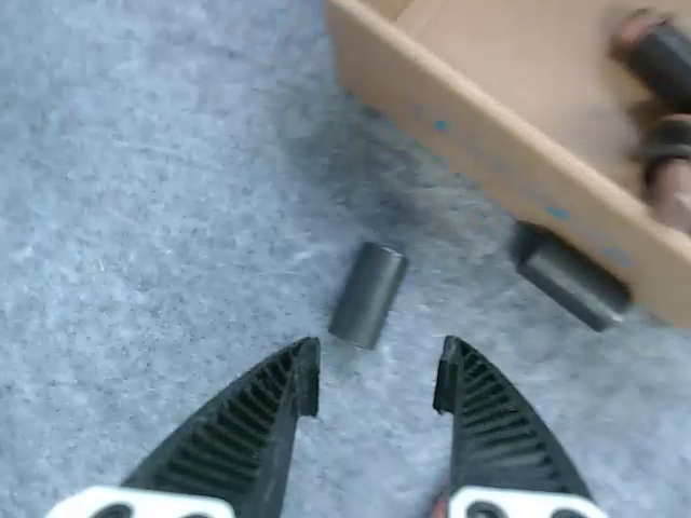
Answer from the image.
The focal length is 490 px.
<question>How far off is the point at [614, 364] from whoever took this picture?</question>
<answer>I'd say 16.8cm.</answer>
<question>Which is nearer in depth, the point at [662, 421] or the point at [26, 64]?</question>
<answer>the point at [662, 421]</answer>
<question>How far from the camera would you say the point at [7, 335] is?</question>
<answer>It's about 18.1cm away.</answer>
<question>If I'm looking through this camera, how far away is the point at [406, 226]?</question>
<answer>Close to 17.9cm.</answer>
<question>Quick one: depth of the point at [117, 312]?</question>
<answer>Somewhere near 18.0cm.</answer>
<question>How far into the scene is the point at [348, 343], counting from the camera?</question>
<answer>Looks like 17.4cm.</answer>
